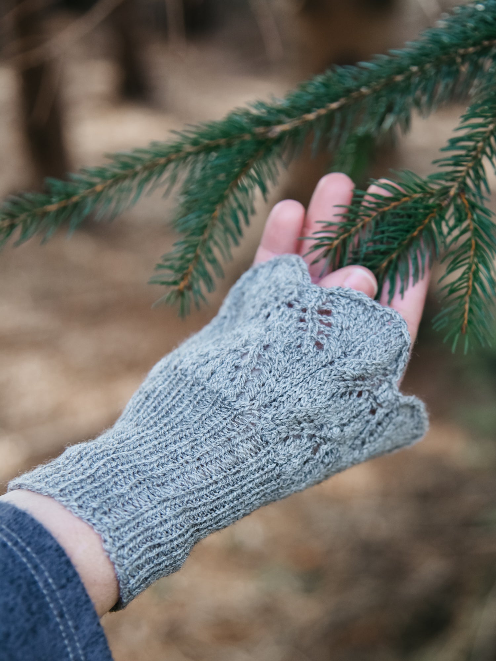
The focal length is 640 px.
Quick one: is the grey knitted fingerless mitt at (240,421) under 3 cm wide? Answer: no
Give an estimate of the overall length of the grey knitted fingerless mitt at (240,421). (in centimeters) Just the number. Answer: 17.0
